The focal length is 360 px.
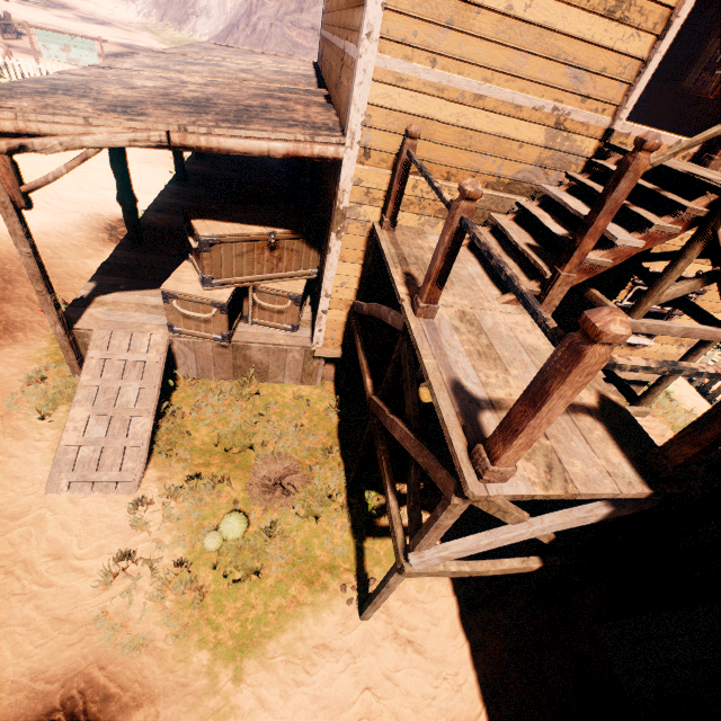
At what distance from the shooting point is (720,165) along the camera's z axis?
463cm

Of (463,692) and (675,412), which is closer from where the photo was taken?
(463,692)

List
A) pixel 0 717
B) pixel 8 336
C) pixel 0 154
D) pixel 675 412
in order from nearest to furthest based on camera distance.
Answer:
pixel 0 717
pixel 0 154
pixel 8 336
pixel 675 412

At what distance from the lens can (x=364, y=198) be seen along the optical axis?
472 centimetres

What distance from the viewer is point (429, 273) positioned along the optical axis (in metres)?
3.12

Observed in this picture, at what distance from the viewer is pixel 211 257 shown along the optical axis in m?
5.21

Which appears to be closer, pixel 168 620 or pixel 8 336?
pixel 168 620

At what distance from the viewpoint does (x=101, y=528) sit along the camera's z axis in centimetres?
451

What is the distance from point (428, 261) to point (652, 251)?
4.27 meters

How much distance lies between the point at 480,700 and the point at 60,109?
8.09m

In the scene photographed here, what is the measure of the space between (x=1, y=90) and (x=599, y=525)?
8070 millimetres

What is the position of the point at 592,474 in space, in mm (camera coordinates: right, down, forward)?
(1519, 750, 2365)

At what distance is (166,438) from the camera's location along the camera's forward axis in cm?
548

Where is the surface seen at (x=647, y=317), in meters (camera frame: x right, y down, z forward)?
(6.84, -1.03, 8.60)

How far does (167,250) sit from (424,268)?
6.12 metres

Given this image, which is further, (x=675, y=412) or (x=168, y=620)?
(x=675, y=412)

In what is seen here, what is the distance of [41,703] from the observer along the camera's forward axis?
338 cm

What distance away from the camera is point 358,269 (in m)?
5.43

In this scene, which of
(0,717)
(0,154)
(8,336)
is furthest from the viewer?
(8,336)

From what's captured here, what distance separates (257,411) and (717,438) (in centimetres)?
572

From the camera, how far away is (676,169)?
3637 mm

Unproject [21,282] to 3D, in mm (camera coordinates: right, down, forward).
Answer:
(-6984, -1615, 7438)

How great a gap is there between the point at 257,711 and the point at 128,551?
2.25 meters
